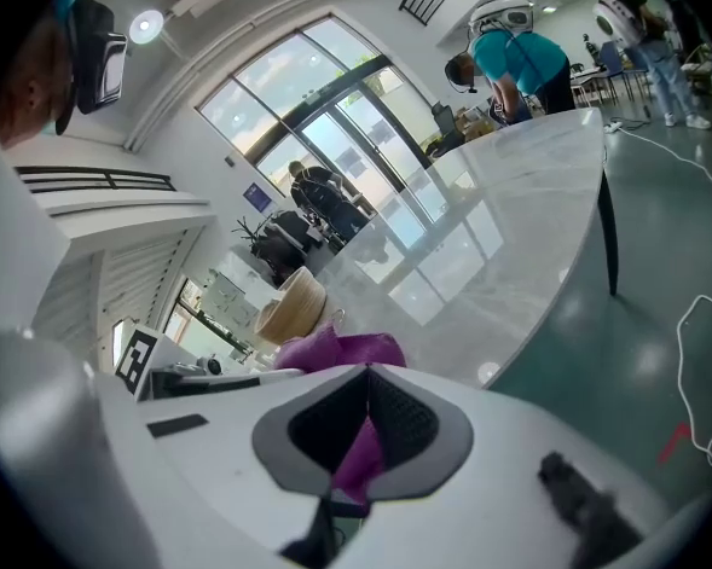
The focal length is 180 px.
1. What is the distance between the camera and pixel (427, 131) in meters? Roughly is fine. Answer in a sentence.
The image puts pixel (427, 131) at a depth of 2.9 meters.
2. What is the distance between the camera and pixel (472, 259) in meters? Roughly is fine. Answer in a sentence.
The image puts pixel (472, 259) at a depth of 0.2 meters.
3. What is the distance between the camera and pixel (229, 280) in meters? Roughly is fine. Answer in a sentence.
The image puts pixel (229, 280) at a depth of 2.7 meters.
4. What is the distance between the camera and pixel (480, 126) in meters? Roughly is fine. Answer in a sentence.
The image puts pixel (480, 126) at a depth of 2.1 meters.
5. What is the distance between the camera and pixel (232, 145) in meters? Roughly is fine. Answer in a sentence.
The image puts pixel (232, 145) at a depth of 2.4 meters.
